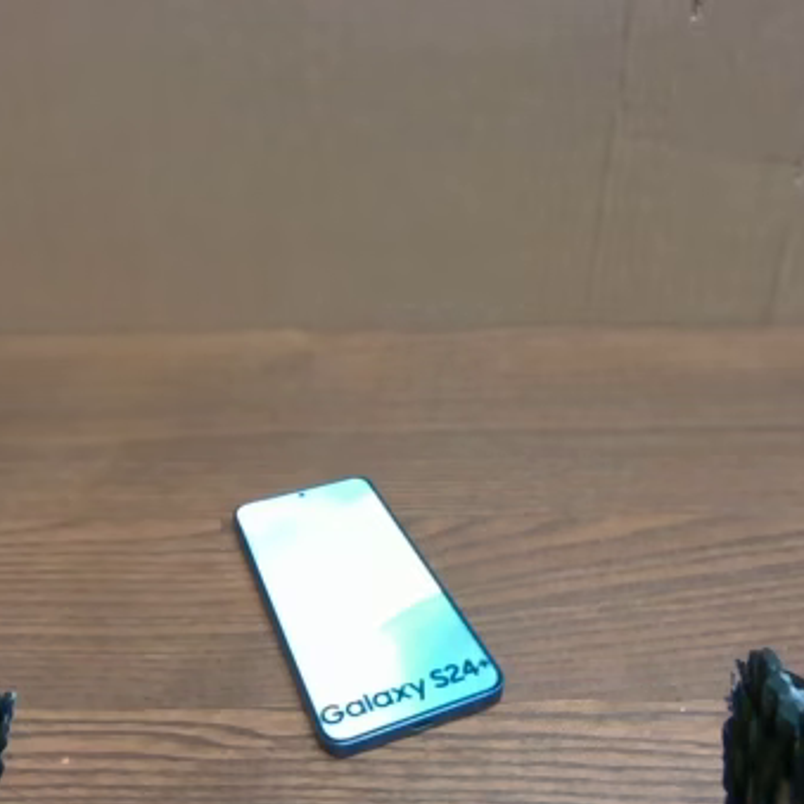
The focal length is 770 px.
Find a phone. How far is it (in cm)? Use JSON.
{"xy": [397, 667], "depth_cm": 30.5}
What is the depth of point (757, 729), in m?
0.093
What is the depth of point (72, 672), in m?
0.317
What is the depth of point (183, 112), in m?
0.549
